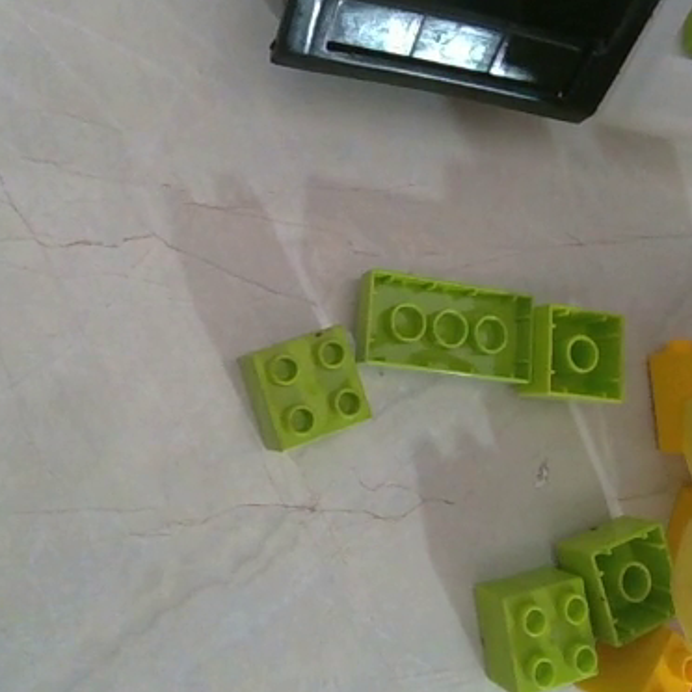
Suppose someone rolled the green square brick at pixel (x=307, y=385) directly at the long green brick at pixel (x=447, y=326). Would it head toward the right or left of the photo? right
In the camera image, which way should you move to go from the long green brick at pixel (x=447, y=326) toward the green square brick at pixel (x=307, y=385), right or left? left
